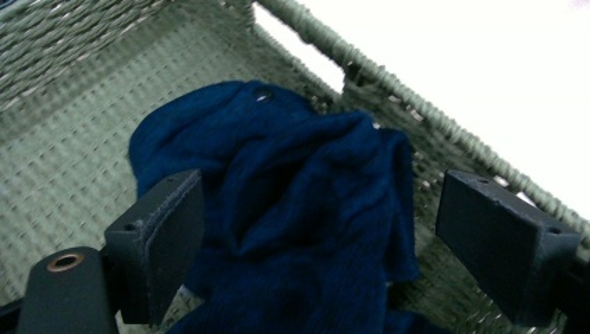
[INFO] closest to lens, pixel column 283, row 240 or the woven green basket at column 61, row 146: Pixel column 283, row 240.
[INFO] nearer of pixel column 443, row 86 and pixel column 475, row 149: Pixel column 475, row 149.
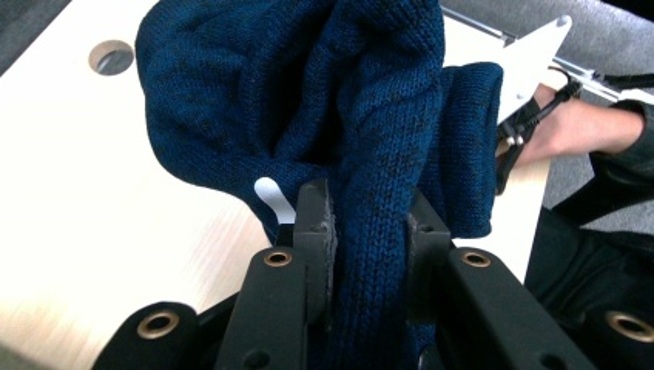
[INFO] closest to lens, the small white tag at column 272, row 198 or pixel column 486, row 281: Pixel column 486, row 281.
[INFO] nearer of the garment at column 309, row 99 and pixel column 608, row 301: The garment at column 309, row 99.
